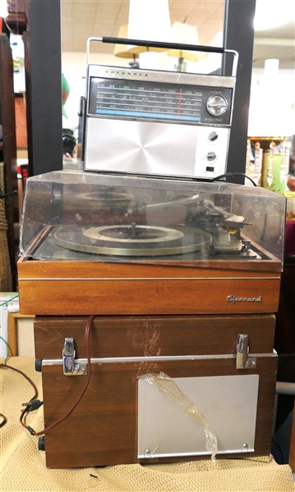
Let me know the depth of pixel (36, 51).
Answer: Around 138.9 centimeters
Check whether the distance from the camera to the turntable platter @ (132, 239) exceeds 64 centimeters. (Y/N)
Answer: Y
In this image, is pixel (214, 380) over 51 centimeters away from the camera? (Y/N)
Answer: Y
So how far away from us is the chrome latch @ (71, 361) in this picture?
Answer: Around 103.6 centimeters
Between the chrome latch @ (71, 361) and the turntable platter @ (132, 239), how far is it?
Answer: Around 22.8 centimeters
In three-dimensional space, how far apart are pixel (36, 51) and pixel (196, 348)?
Answer: Around 74.3 centimeters
Tell me the distance between pixel (214, 289) and pixel (214, 380).
Answer: Around 15.7 centimeters
